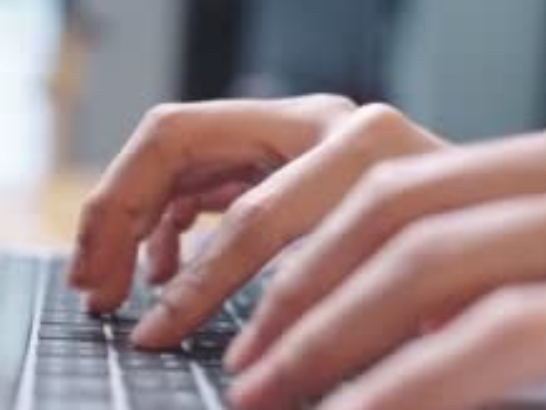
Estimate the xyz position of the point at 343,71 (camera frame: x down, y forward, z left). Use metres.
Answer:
(-0.53, 4.59, -0.28)

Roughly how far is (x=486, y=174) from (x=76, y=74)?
307 centimetres

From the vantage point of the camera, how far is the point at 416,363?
0.27 meters

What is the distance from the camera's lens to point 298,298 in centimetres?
33

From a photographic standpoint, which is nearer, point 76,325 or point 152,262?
point 76,325

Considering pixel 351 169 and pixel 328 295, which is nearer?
pixel 328 295

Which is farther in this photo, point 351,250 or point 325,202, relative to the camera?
point 325,202

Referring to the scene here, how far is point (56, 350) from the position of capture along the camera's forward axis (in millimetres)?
382

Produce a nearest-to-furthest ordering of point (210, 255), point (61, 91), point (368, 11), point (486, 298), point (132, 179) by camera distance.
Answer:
point (486, 298), point (210, 255), point (132, 179), point (61, 91), point (368, 11)

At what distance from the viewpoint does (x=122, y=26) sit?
11.4ft

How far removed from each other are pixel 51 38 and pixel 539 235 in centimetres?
329

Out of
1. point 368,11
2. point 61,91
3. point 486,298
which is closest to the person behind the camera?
point 486,298

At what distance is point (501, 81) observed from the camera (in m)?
4.42

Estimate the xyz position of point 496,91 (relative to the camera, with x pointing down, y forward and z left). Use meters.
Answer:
(-0.43, 4.41, -0.85)

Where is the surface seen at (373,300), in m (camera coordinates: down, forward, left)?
(0.02, 0.30, -0.03)

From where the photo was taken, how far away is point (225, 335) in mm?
433

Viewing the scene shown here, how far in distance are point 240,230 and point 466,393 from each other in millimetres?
142

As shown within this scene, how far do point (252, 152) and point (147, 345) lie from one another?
147 millimetres

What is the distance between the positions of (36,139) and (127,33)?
42cm

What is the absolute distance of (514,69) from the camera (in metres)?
4.41

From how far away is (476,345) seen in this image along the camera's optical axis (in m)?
0.26

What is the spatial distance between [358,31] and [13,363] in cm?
437

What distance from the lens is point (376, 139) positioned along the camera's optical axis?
40cm
